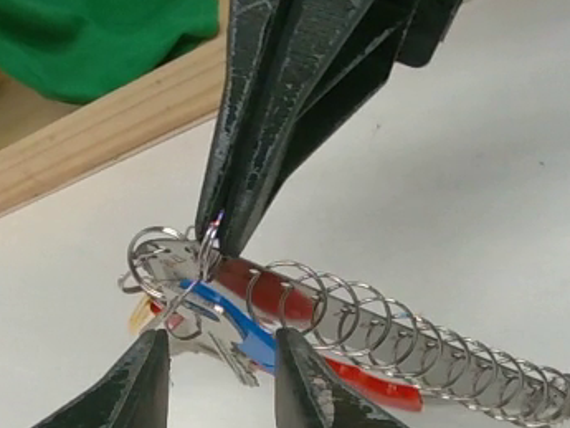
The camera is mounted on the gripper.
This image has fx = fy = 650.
[request] Work out how far the surface at x=222, y=223 is from the camera's viewpoint.
A) 0.093 m
B) 0.158 m
C) 0.055 m
D) 0.269 m
[reply] B
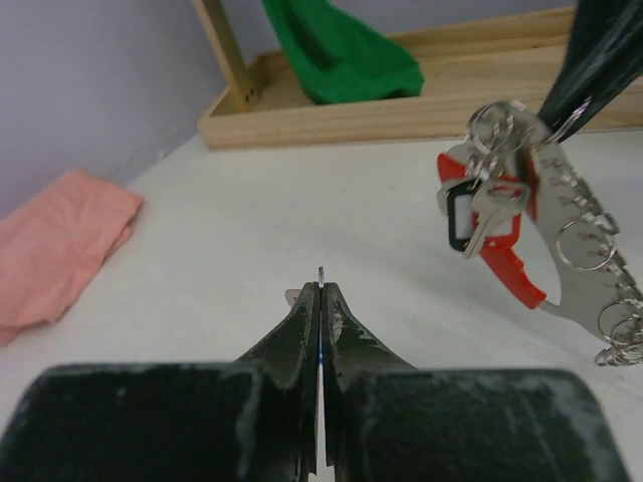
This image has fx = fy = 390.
[request] Work out how far the surface at x=534, y=269 is from the camera's viewpoint.
A) 0.204 m
B) 0.328 m
[reply] B
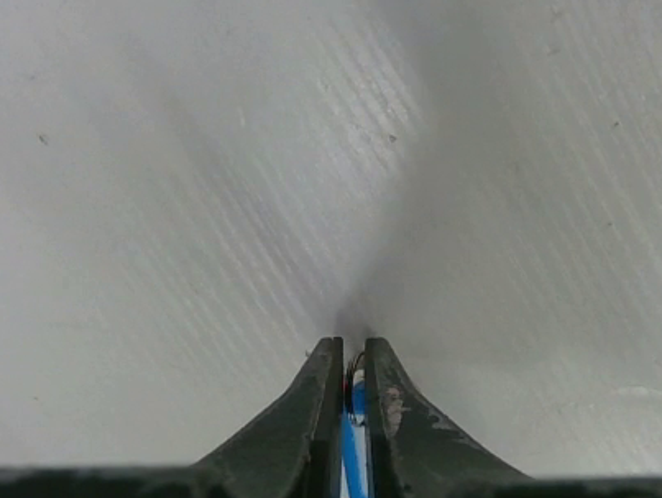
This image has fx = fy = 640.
[request] Work out how far the surface at x=411, y=480 is from the camera's viewpoint.
A) 0.070 m
B) 0.125 m
[reply] A
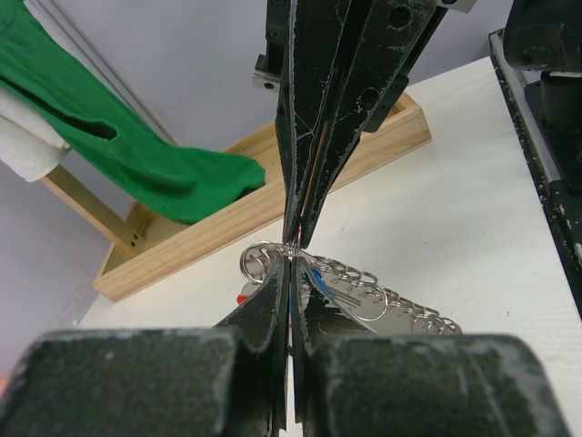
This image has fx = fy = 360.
[request] Work out how far the surface at x=368, y=101 is from the camera's viewpoint.
A) 0.052 m
B) 0.087 m
C) 0.246 m
D) 0.147 m
[reply] D
